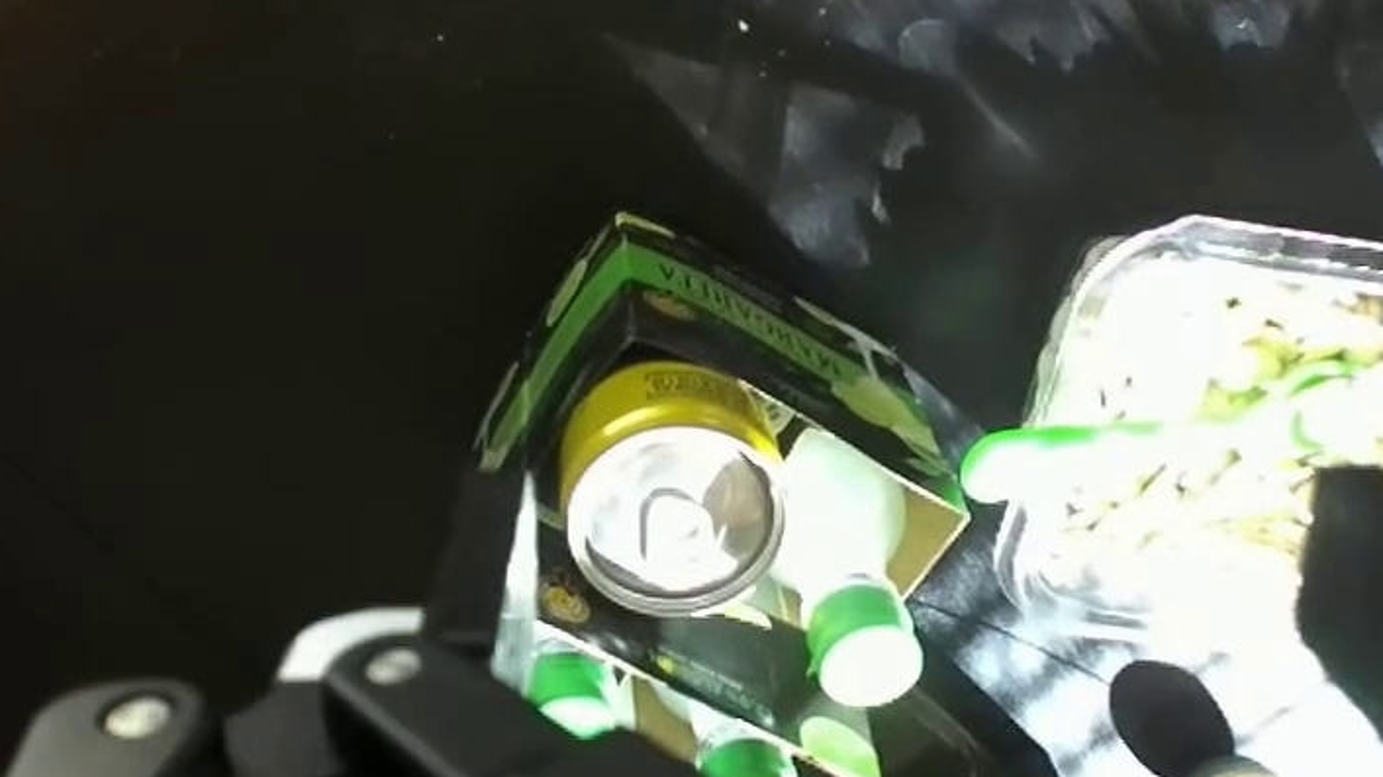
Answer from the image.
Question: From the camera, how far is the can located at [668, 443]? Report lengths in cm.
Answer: 34.5 cm.

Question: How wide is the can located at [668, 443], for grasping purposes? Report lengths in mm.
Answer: 53 mm.

